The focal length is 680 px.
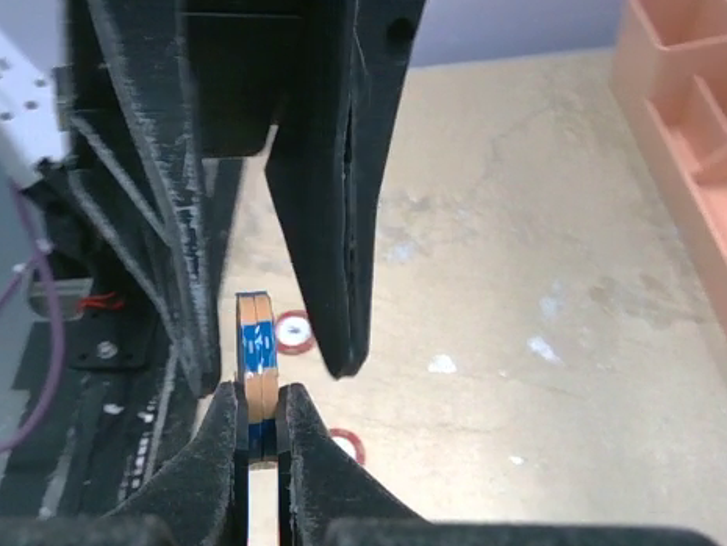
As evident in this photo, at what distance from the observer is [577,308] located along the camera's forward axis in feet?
1.687

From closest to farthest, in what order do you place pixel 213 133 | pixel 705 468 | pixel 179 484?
1. pixel 179 484
2. pixel 213 133
3. pixel 705 468

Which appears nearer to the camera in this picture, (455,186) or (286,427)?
(286,427)

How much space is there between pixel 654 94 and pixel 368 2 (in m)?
0.477

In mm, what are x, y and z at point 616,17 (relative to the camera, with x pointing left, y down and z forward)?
(-238, -242, 704)

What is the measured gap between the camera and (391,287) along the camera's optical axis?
54.4 centimetres

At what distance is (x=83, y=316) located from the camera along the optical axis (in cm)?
54.3

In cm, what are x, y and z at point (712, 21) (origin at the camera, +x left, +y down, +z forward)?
(-27.0, -19.6, 58.7)

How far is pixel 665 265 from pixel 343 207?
0.427 metres

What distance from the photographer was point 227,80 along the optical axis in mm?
185

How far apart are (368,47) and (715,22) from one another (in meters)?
0.525

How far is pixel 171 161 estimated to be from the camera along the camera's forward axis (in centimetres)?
14.2

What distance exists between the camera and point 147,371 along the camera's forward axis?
0.515 meters

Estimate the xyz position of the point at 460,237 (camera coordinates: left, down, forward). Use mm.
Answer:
(-75, -28, 566)

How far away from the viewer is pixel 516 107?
651mm

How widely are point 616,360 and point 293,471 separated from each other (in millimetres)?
436

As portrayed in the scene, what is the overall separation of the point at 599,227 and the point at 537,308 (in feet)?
0.297

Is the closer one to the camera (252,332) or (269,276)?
(252,332)

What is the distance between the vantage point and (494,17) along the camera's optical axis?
70.2cm

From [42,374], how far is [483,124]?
0.442 m

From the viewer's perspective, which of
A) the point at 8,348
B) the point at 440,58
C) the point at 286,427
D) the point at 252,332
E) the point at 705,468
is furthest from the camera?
the point at 440,58

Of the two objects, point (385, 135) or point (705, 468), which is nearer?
point (385, 135)

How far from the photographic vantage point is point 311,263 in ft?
0.594
